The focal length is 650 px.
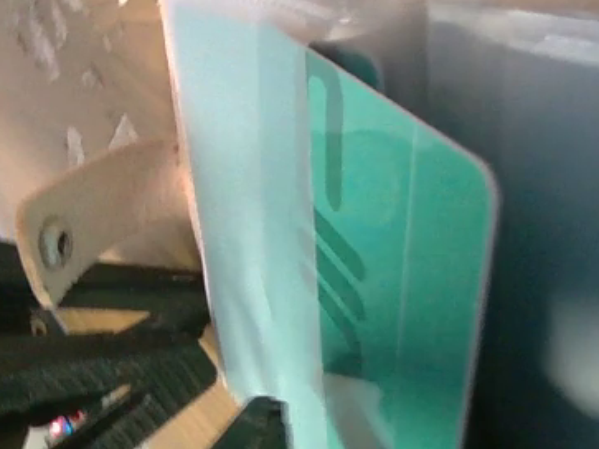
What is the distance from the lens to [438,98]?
7.7cm

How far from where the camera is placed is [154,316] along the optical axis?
17.1cm

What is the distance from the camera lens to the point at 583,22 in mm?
58

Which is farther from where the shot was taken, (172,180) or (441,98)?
(172,180)

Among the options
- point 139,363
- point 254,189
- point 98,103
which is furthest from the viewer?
point 98,103

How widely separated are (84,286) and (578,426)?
0.12 m

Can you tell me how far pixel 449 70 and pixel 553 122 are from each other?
0.049ft

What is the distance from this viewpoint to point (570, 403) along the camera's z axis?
75 mm

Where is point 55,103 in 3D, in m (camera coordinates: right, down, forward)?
(-0.092, -0.046, 0.250)

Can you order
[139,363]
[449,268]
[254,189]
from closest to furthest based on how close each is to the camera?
1. [449,268]
2. [254,189]
3. [139,363]

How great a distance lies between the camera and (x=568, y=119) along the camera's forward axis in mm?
63

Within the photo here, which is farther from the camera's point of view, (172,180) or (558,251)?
(172,180)

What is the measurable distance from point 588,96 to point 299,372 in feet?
0.24

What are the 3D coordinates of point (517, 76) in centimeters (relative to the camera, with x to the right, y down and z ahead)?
(2.3, -1.6, 6.6)

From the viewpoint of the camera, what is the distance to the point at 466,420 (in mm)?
72

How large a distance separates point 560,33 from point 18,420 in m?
0.17

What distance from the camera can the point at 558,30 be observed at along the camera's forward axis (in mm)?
61

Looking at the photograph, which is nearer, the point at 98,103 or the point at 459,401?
the point at 459,401

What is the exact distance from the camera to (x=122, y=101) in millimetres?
183

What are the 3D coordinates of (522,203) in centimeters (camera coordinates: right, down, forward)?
(2.5, -0.2, 7.1)

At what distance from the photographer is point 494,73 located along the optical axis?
69mm

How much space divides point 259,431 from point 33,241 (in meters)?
0.07

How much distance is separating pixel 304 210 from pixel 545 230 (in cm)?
3.6
